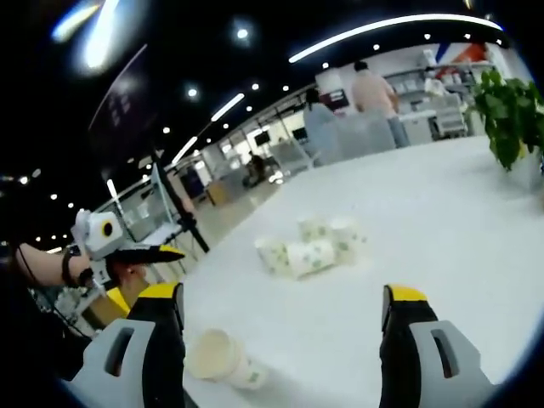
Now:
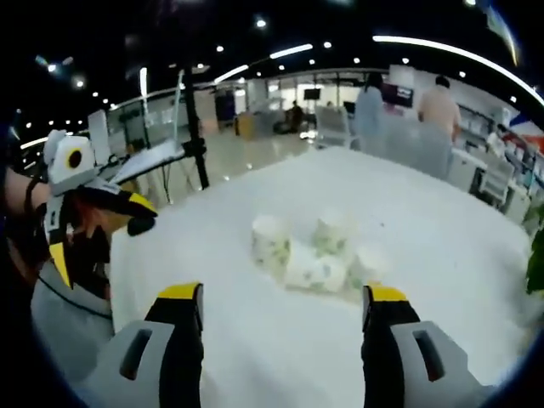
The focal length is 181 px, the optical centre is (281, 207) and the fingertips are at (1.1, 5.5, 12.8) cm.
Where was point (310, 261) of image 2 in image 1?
[302, 248]
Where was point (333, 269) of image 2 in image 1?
[322, 247]
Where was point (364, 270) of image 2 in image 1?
[340, 234]
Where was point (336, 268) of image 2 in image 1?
[324, 245]
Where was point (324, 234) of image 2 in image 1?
[306, 229]
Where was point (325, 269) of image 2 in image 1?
[316, 249]
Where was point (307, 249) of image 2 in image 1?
[298, 243]
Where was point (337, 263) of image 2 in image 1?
[323, 242]
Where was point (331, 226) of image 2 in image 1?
[308, 221]
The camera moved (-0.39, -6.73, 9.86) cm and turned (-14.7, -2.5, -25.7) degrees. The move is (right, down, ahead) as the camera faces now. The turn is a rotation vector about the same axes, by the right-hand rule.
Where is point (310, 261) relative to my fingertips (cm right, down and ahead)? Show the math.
Same point in image 1: (302, 248)
Lens distortion: small
Corrected for the turn = (302, 248) rotated by (14.7, 2.5, 25.7) degrees = (300, 209)
Shift in y = 209 − 261 = -52 px
Pixels from centre = 209 − 207 = 2 px
Depth = (focal length × move down − pixels from centre × move ahead) / shift = (181 × (-6.73) − 2 × 9.86) / (-52) = (-1218.13 − 19.72) / (-52) = -1237.85 / (-52) = 23.8 cm
Right of the camera ≈ 3.9 cm
Down from the camera ≈ 7.4 cm
From the fingertips = (right, down, depth) − fingertips = (3.9, 7.4, 23.8) − (1.1, 5.5, 12.8) = (2.8, 1.9, 11.0) cm
Between the fingers? no
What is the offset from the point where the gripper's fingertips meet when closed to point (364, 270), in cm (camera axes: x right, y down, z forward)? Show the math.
Same point in image 1: (340, 234)
Lens distortion: too large to triangulate
Depth ≈ 20.6 cm
Right of the camera ≈ 10.7 cm
Down from the camera ≈ 8.2 cm
From the fingertips = (right, down, depth) − fingertips = (10.7, 8.2, 20.6) − (1.1, 5.5, 12.8) = (9.6, 2.7, 7.8) cm
Between the fingers? no
